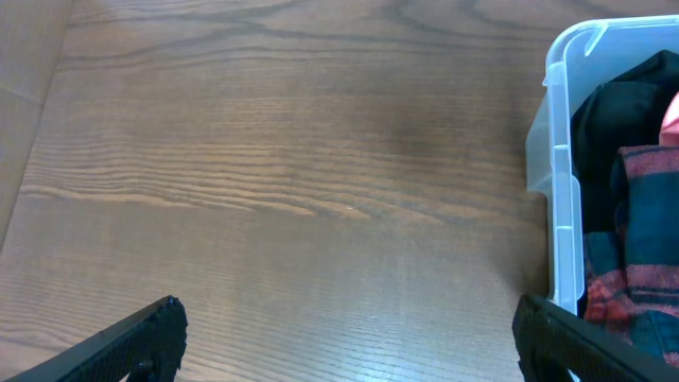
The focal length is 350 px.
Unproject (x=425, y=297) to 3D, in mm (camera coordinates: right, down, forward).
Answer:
(82, 104, 338)

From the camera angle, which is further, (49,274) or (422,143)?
(49,274)

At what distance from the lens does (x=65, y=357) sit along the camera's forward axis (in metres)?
0.062

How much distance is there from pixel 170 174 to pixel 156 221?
0.204ft

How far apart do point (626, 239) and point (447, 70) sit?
0.828ft

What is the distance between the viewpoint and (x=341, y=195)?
0.382 meters

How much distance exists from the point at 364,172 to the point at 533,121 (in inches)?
7.10

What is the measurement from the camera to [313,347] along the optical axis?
1.161ft

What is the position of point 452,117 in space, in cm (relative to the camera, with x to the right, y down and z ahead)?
(11.9, -8.0, 37.0)

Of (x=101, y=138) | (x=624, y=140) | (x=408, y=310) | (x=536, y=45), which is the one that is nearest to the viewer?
(x=624, y=140)

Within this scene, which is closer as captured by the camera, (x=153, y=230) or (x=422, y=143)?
(x=422, y=143)

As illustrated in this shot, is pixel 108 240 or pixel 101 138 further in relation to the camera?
pixel 101 138

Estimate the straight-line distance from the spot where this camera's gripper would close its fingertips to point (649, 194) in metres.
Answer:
0.196

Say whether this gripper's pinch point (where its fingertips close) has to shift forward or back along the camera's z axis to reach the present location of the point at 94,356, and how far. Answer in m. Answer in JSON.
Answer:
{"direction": "back", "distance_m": 0.032}

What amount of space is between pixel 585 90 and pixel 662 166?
0.369 ft

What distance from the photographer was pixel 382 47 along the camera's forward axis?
410mm

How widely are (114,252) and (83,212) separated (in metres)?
0.083

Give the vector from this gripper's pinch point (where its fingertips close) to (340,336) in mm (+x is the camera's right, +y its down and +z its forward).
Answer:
(-1, 114, 254)

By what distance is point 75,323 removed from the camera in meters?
0.435

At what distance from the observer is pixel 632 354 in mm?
61

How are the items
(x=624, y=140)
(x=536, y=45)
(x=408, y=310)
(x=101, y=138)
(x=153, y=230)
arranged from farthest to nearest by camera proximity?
(x=101, y=138) → (x=153, y=230) → (x=536, y=45) → (x=408, y=310) → (x=624, y=140)

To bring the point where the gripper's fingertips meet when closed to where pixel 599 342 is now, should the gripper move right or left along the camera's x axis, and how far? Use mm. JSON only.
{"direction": "right", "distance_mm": 51}

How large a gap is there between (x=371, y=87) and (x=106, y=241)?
1.296ft

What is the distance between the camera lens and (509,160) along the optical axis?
0.346 metres

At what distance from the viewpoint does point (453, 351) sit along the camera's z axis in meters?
0.321

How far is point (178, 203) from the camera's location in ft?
1.421

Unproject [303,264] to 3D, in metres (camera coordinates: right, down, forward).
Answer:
(-0.042, 0.079, 0.376)
